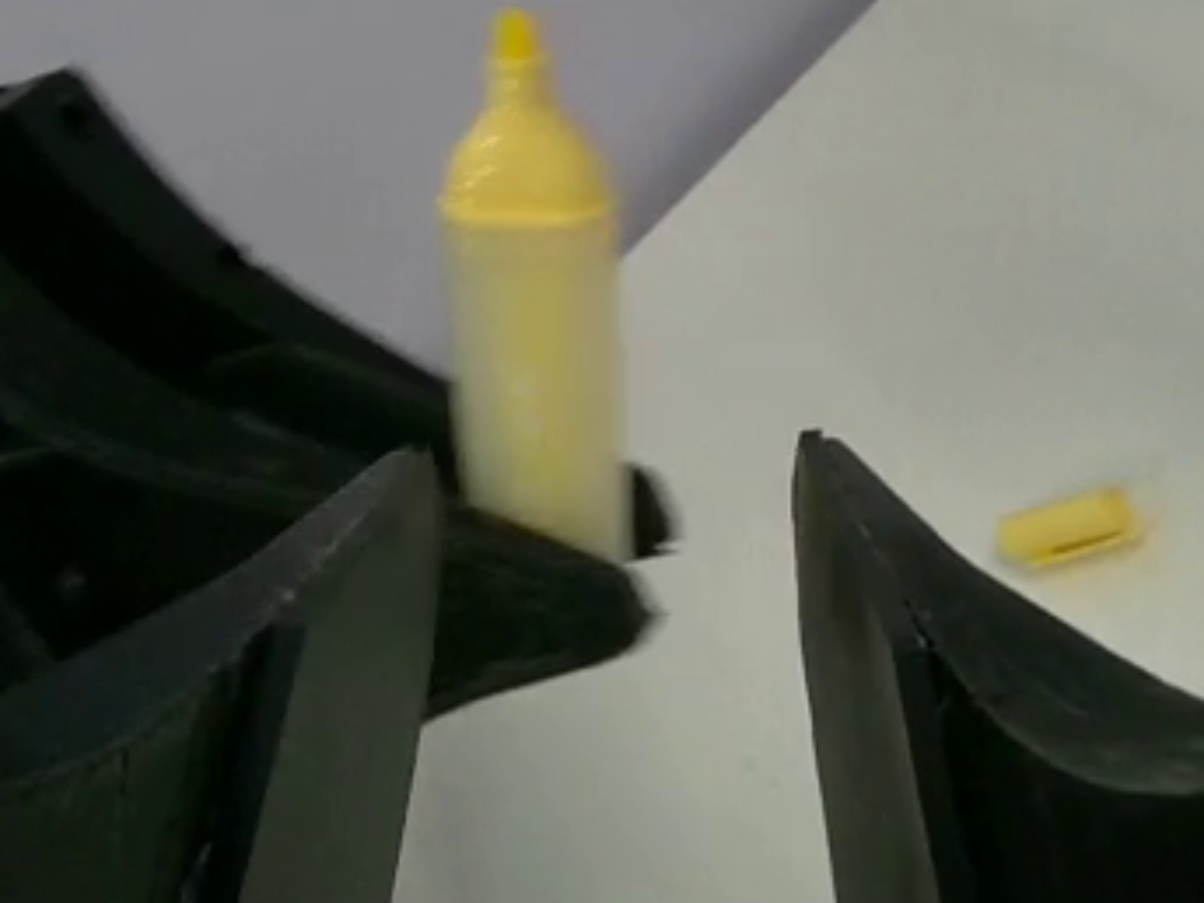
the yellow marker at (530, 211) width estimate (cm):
2.2
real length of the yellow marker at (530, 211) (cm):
7.1
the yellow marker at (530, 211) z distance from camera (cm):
17.4
